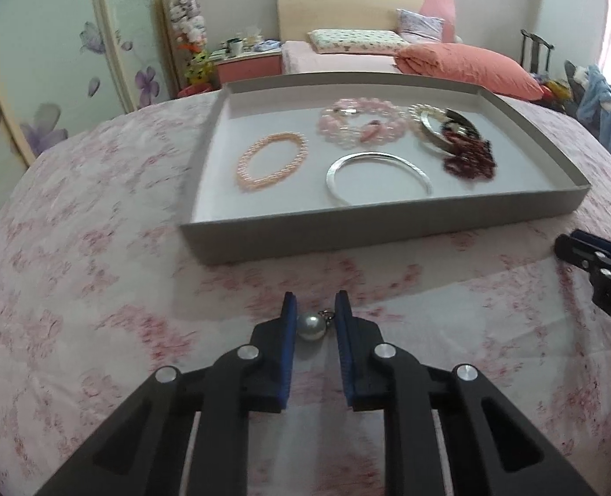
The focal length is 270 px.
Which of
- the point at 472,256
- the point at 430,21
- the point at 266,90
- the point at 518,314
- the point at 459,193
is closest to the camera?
the point at 518,314

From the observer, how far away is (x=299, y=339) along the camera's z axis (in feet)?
0.394

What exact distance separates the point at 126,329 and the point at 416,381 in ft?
0.470

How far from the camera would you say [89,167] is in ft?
0.754

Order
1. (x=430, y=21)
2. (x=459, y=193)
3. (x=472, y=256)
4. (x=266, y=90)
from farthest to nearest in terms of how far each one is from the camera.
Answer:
(x=430, y=21)
(x=266, y=90)
(x=459, y=193)
(x=472, y=256)

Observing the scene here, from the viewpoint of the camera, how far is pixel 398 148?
0.206m

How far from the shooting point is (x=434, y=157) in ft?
0.647

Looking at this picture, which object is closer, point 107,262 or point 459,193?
point 107,262

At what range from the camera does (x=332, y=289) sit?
135mm

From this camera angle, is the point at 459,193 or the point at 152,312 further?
the point at 459,193

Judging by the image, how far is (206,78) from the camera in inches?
62.81

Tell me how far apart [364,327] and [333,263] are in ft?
0.187

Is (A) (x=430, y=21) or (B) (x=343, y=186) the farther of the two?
(A) (x=430, y=21)

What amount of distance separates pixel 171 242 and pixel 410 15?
2.273 meters

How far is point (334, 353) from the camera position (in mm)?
115

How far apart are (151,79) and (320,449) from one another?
1.982 meters

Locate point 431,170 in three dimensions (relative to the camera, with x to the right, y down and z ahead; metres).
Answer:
(0.098, -0.060, 0.187)

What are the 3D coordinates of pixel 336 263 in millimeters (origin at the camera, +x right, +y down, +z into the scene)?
(17, 8, 144)

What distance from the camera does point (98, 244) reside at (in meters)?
0.159

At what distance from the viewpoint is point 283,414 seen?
0.099m

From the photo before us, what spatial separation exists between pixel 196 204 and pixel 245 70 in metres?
1.830

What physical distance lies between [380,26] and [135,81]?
1.784 metres

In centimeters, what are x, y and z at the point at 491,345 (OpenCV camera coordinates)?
(9.4, 5.2, 10.8)
